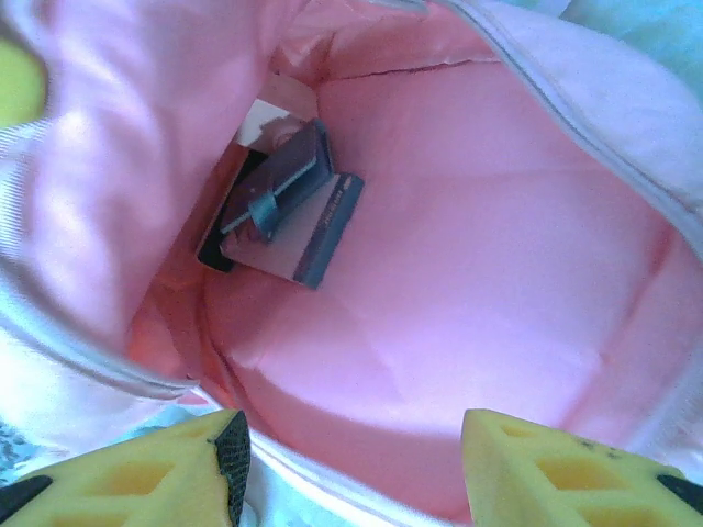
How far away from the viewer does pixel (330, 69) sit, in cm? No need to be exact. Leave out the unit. 36
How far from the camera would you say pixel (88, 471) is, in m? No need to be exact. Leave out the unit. 0.07
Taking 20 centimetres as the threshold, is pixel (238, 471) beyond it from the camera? no
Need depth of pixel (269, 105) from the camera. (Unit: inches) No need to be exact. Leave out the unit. 13
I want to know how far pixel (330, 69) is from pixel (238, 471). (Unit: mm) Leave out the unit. 341
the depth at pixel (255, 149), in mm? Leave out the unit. 354
